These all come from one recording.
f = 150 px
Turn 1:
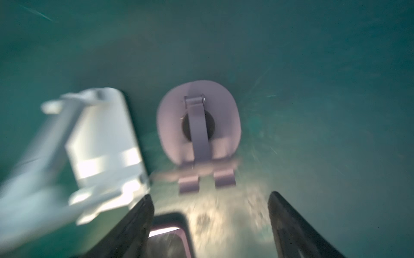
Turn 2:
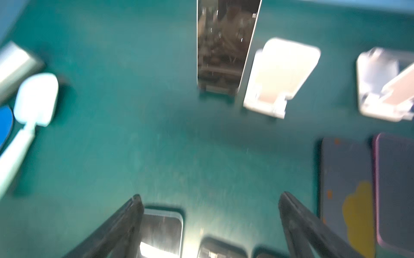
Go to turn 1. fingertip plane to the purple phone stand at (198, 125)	5.9 cm
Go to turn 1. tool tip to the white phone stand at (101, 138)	12.2 cm
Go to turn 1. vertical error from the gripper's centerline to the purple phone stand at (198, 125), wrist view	up 2.1 cm
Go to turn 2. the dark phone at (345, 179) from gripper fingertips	25.2 cm
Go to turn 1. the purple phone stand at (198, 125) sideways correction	left 0.7 cm
